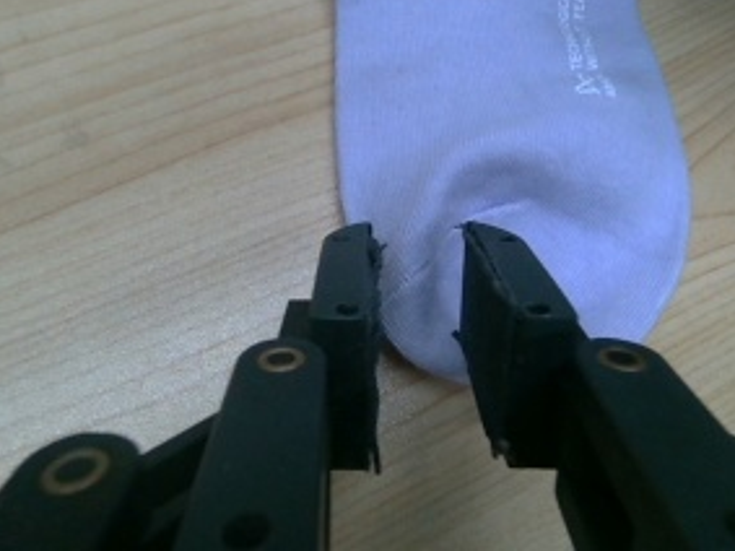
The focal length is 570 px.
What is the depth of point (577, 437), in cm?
6.9
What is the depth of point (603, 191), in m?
0.106
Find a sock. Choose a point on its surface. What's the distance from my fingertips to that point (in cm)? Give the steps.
Where the fingertips would meet: at (409, 276), depth: about 11.4 cm
Sock: at (507, 128), depth: about 10.8 cm
Ahead = object depth - fingertip depth = 10.8 - 11.4 = -0.6 cm
Right of the fingertips: about 1.8 cm
Down from the fingertips: about -2.9 cm
Total distance = sqrt(ahead^2 + right^2 + down^2) = sqrt((-0.6)^2 + 1.8^2 + (-2.9)^2) = 3.5 cm
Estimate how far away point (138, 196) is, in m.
0.123
